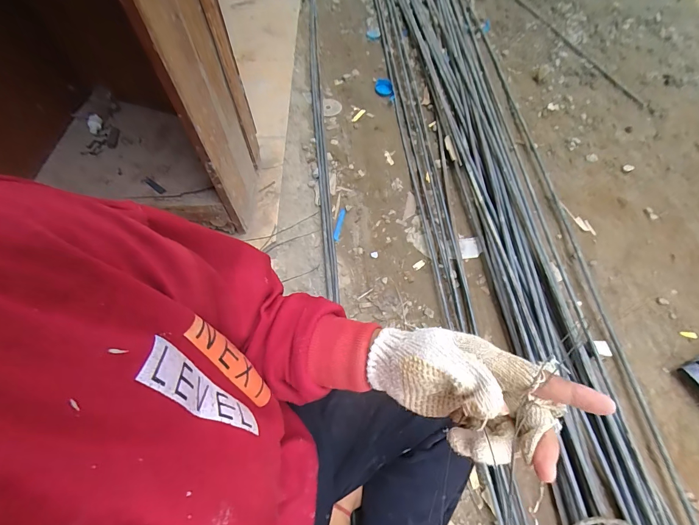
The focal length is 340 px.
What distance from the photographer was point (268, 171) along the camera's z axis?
0.90 meters

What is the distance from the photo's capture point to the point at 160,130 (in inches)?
32.85

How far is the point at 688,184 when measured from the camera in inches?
35.19

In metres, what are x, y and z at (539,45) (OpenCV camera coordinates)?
(0.640, -0.733, 1.162)

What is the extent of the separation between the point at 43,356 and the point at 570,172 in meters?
1.13

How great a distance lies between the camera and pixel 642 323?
0.74m

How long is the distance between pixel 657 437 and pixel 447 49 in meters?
1.17

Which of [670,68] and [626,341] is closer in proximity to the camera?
[626,341]

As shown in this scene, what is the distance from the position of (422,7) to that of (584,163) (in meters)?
0.82

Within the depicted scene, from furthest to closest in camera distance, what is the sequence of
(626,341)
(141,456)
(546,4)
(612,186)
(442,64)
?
(546,4) > (442,64) > (612,186) > (626,341) > (141,456)

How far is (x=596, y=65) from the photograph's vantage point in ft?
3.66

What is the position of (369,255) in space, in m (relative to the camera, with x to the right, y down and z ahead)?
(0.046, -0.018, 0.817)

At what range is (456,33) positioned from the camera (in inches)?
47.49

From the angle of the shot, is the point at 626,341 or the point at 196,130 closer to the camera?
the point at 196,130

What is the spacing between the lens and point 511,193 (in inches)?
32.94

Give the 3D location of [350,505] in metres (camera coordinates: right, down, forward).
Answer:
(0.002, 0.353, 0.494)

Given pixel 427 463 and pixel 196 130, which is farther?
pixel 196 130

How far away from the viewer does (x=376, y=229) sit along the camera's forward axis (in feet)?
2.82

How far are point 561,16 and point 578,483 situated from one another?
1.47 meters

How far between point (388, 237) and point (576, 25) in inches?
44.03

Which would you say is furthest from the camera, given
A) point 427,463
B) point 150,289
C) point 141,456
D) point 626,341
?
point 626,341

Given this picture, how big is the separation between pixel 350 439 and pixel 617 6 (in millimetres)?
1734

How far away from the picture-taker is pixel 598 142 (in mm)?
980
